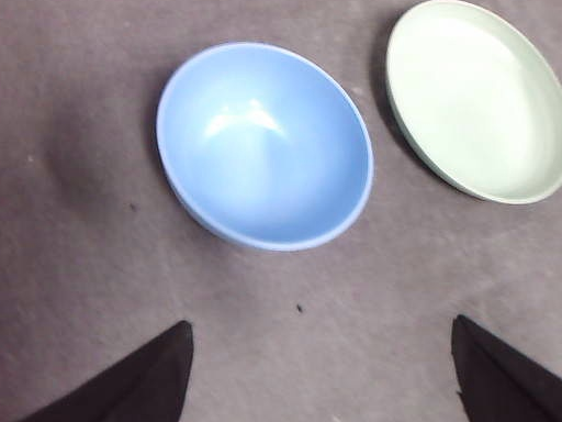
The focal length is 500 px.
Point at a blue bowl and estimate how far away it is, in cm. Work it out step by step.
Position in the image: (263, 140)
Edge pixels: (159, 146), (370, 146)
Size in the image = 370 - 159 = 211 px
Physical size ≈ 13.5 cm
Distance from the camera = focal length × physical size / size in the image = 500 × 13.5 / 211 = 32.0 cm
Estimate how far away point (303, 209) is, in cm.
33.6
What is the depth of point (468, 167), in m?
0.432
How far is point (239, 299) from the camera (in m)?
0.320
